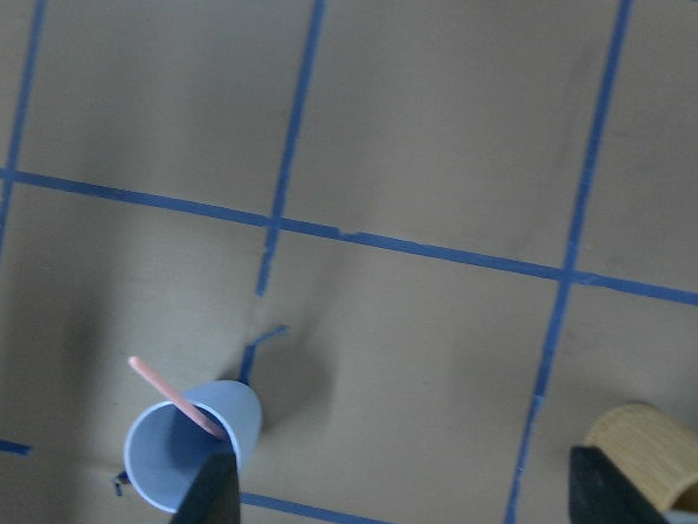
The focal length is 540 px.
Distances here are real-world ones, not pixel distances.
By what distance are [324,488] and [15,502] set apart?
282 mm

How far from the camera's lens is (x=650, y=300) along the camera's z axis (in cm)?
43.5

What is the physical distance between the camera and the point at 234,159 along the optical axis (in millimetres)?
464

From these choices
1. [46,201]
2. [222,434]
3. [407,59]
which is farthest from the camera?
[46,201]

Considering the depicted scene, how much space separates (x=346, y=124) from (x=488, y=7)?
14.8cm

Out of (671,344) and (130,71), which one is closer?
(671,344)

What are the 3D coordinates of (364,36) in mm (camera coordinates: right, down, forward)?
(13, -186, 450)

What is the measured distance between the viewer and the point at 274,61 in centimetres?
45.8

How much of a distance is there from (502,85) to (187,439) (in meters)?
0.381

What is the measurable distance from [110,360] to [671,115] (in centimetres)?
51.2

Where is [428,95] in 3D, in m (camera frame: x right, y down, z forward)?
(0.065, -0.137, 0.446)

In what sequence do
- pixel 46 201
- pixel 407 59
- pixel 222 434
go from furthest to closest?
pixel 46 201
pixel 407 59
pixel 222 434

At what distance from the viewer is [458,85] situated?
444mm

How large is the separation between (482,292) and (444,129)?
5.44 inches

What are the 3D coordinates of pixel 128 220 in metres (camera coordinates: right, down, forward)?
(-0.191, -0.036, 0.474)

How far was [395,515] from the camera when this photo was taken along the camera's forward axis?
1.507ft

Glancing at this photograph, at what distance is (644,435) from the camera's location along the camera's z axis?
38.3 cm

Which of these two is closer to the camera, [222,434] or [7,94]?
[222,434]

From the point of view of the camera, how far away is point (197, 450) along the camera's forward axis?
43.8 centimetres

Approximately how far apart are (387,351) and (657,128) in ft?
0.928

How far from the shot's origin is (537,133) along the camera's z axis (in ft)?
1.441

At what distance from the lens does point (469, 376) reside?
450mm
